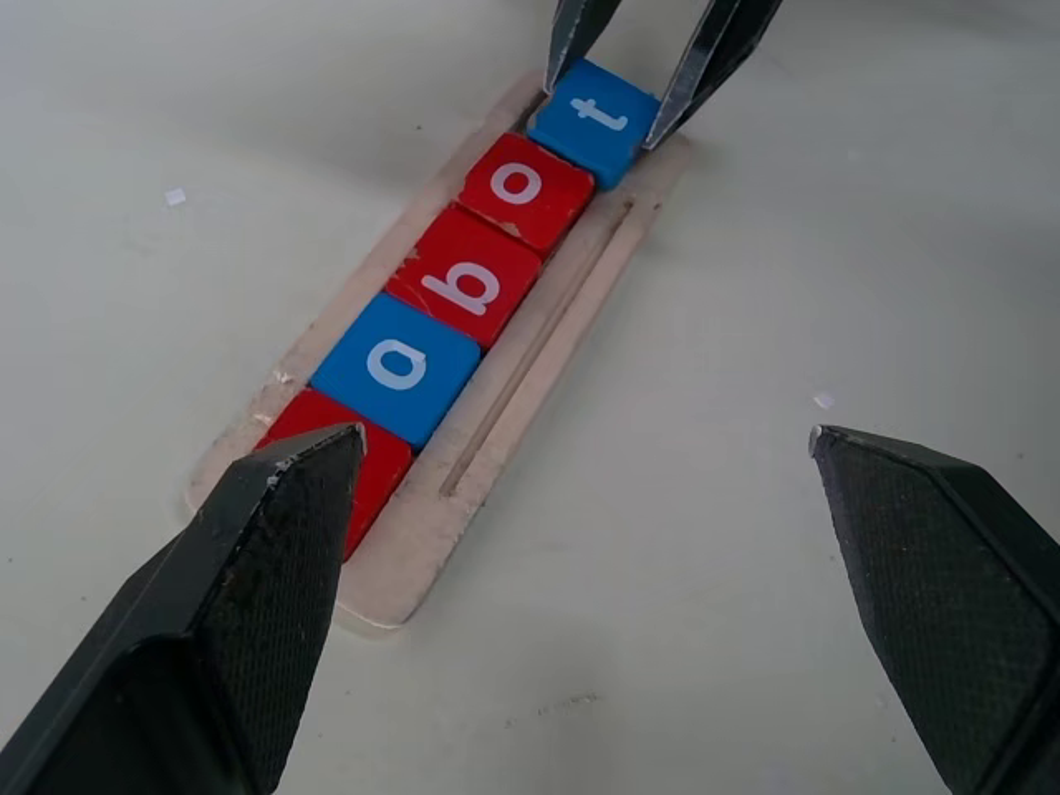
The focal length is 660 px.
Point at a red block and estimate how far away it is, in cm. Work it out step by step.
Location: (527, 191)
Edges: (480, 161), (575, 219)
Size in the image = sqrt((575 - 480)^2 + (219 - 161)^2) = 111 px
Actual size: about 3.1 cm
Distance = focal length * actual size / size in the image = 660 * 3.1 / 111 = 18.4 cm
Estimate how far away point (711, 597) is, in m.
0.148
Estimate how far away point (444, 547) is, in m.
0.143
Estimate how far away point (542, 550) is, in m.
0.147
